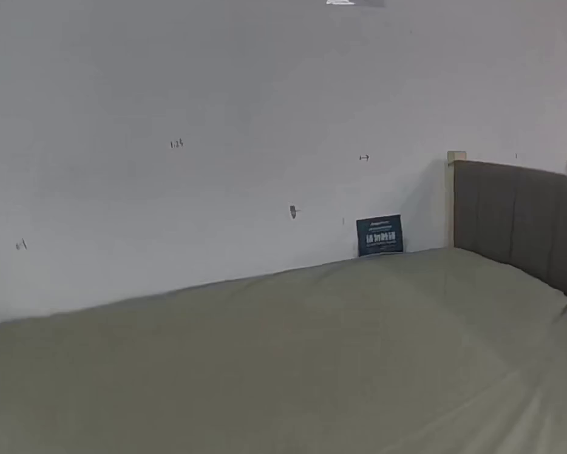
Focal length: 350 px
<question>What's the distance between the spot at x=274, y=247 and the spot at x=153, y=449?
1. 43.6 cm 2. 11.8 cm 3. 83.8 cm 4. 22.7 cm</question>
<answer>3</answer>
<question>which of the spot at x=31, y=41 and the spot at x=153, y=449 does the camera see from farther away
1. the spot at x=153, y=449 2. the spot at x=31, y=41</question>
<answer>2</answer>
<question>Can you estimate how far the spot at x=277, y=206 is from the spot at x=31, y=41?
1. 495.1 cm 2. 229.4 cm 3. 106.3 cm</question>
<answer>3</answer>
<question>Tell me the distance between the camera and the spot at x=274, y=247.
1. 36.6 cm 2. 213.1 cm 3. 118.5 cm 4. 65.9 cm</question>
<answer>3</answer>
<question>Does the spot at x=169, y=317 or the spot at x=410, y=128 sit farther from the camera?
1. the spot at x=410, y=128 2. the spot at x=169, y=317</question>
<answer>1</answer>
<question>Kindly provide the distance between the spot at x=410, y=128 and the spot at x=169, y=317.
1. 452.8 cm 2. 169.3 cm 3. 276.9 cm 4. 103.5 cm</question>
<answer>4</answer>
